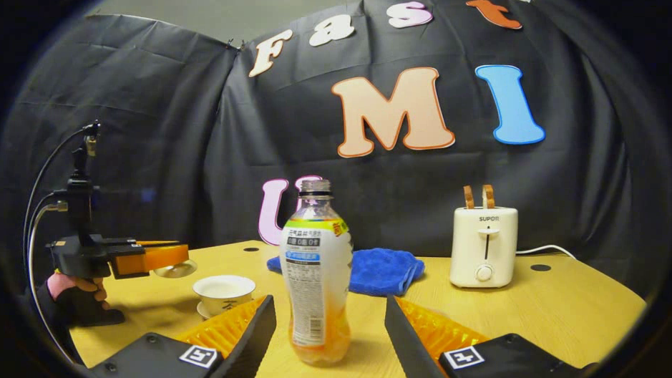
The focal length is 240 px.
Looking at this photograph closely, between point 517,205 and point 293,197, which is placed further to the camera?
point 293,197

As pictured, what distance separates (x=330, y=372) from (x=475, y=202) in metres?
0.704

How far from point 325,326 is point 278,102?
119.0 centimetres

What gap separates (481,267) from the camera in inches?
14.74

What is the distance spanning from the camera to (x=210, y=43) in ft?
3.984

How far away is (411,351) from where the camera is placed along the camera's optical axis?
3.08 inches

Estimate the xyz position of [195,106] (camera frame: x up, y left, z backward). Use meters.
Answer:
(0.619, 0.904, -1.202)

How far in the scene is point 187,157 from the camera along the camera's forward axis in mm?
1175

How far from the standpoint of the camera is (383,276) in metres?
0.481

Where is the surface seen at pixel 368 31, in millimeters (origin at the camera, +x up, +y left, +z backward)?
(862, -153, -853)

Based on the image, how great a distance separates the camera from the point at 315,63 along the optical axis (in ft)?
3.269

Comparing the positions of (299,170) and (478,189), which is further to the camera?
(299,170)

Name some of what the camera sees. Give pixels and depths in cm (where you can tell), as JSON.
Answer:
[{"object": "water bottle", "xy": [315, 273]}, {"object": "toaster", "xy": [483, 246], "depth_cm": 38.8}, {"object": "teacup", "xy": [224, 291], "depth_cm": 30.0}]

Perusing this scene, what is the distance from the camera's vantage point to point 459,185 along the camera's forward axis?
27.50 inches

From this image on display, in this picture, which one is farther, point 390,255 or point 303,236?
point 390,255

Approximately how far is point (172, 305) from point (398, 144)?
2.753 ft

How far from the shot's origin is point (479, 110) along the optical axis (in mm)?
654

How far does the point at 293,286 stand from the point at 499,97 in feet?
2.911
